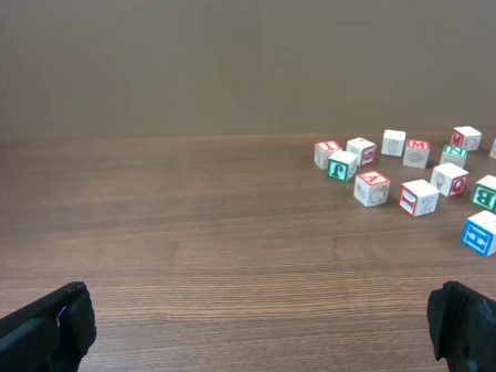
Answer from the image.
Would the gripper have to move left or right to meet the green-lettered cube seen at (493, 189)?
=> right
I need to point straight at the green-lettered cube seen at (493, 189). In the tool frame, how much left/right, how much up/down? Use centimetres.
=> 26 to the right, then 12 down
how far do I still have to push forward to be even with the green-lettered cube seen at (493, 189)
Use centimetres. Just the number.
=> 29
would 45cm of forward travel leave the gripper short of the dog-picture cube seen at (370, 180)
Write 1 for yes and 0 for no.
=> 0
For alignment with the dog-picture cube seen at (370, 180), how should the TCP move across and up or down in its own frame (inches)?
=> 5 to the right, then 5 down
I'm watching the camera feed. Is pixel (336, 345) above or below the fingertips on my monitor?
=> below
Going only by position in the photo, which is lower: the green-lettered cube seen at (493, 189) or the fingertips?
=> the fingertips
